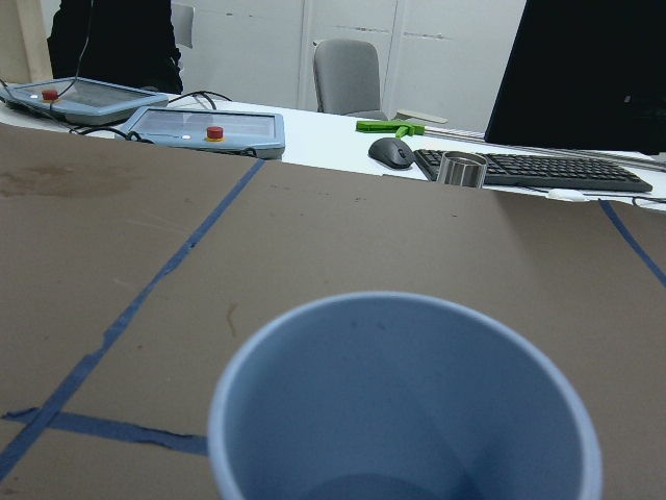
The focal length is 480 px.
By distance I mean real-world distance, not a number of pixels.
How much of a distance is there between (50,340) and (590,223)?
50.4 centimetres

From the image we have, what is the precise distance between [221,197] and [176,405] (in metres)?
0.27

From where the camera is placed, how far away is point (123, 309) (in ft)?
1.02

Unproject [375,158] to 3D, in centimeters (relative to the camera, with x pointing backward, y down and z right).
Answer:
(-94.2, -17.5, 8.0)

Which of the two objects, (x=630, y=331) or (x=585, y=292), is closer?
(x=630, y=331)

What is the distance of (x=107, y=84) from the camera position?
1.13m

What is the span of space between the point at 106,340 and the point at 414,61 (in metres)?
2.29

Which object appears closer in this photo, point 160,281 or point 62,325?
point 62,325

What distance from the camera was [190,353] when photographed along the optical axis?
283 millimetres

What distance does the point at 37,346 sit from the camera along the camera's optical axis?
0.27 metres

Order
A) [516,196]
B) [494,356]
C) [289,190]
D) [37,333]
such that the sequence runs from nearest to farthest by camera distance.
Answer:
[494,356] → [37,333] → [289,190] → [516,196]

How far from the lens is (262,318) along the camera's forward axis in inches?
12.53

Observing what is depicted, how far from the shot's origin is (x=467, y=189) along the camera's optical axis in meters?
0.57

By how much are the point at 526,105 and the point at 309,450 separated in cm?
55.5

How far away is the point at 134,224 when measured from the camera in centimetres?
41.2

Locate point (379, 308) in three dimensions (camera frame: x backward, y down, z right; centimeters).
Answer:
(-16.4, 2.1, 1.5)

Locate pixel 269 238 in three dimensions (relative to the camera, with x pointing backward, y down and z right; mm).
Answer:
(-416, -9, -56)

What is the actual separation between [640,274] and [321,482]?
37.9cm

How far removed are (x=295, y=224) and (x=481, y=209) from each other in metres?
0.21

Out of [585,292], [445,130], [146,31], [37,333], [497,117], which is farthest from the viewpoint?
[146,31]

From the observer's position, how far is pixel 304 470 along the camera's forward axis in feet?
0.55

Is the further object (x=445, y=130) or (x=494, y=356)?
(x=445, y=130)

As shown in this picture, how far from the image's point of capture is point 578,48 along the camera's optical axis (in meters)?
0.57
